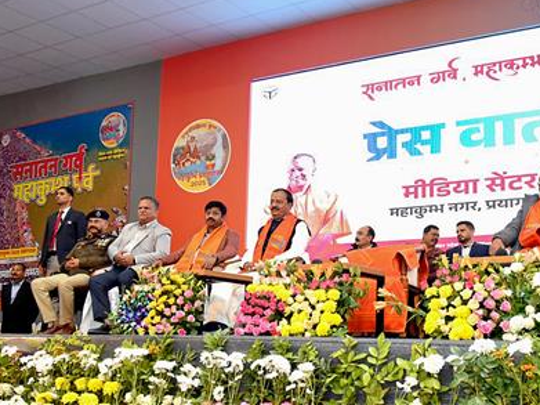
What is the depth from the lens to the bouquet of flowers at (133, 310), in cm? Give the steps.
Edges: (139, 280), (120, 333)
Real span parallel to the image plane: about 31.4 cm
Span in pixels = sqrt((139 - 120)^2 + (333 - 280)^2) = 56 px
Focal length: about 800 px
Distance = focal length * real span / span in pixels = 800 * 31.4 / 56 = 448.6 cm
